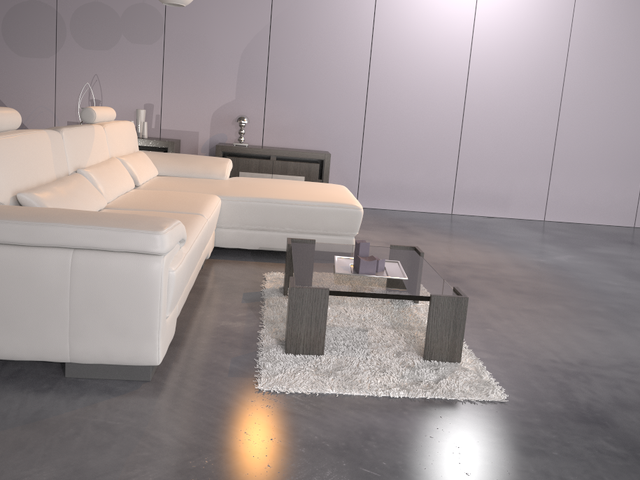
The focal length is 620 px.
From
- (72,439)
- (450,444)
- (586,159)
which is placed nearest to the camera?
(72,439)

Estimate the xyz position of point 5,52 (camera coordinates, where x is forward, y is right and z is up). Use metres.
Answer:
(5.79, -2.96, 1.76)

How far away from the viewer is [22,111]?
19.4 feet

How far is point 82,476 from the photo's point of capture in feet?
5.24

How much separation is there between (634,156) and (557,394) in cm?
499

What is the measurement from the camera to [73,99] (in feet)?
19.4

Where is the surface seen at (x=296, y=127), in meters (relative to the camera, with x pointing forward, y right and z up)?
(6.12, -0.24, 1.12)

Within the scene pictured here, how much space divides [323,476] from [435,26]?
17.2 feet

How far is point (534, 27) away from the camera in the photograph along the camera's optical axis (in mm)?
6065

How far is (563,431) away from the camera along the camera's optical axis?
203 centimetres

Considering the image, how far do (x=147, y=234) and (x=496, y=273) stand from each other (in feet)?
8.82

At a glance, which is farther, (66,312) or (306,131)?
(306,131)

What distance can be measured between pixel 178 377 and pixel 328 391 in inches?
20.7

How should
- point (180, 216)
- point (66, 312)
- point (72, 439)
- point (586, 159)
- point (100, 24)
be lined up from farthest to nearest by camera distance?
point (586, 159) > point (100, 24) > point (180, 216) > point (66, 312) > point (72, 439)

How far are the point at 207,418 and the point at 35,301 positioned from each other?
675 millimetres

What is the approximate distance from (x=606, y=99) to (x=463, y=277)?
3.56m

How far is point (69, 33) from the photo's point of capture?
19.0 ft

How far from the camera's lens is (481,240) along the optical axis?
515 centimetres

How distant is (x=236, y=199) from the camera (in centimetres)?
381

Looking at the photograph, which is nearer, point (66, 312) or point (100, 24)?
point (66, 312)

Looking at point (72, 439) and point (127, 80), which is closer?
point (72, 439)

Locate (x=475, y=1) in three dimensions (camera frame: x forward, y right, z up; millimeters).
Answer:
(5971, 1536, 2350)

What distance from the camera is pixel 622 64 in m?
6.20
